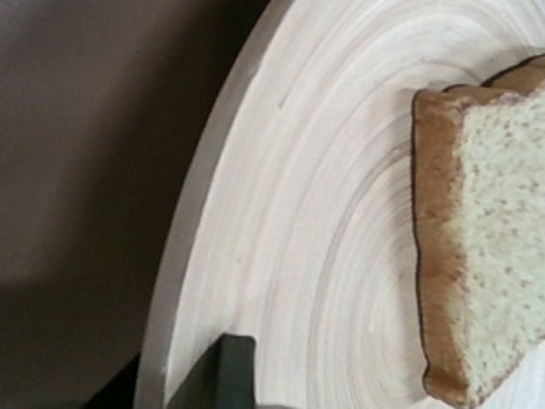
1. The bread at column 540, row 201 to the surface at column 292, row 148, how far?
[A] 134 millimetres
[B] 214 millimetres
A
2. how far away is the surface at column 420, row 398 from the surface at column 183, row 325
[A] 258 millimetres
[B] 166 millimetres
[C] 69 millimetres
[D] 107 millimetres
B
3. how far between the surface at column 405, row 347 and the plate at column 376, row 92
[A] 102 millimetres
[B] 433 millimetres
[C] 210 millimetres
[D] 49 millimetres
A
4. Which has the larger distance to the camera, the plate at column 376, row 92 or the bread at column 540, row 201?
[A] the bread
[B] the plate
A
5. Distance, the surface at column 511, row 203 to the surface at column 57, row 269?
[A] 160 millimetres
[B] 111 millimetres
[C] 231 millimetres
[D] 332 millimetres
A
6. Is the surface at column 57, row 269 less than 90 millimetres out from the lens?
[A] No
[B] Yes
A
7. what is distance of the surface at column 511, row 203 to the camera
[A] 164 millimetres
[B] 601 millimetres
[C] 389 millimetres
[D] 252 millimetres
D
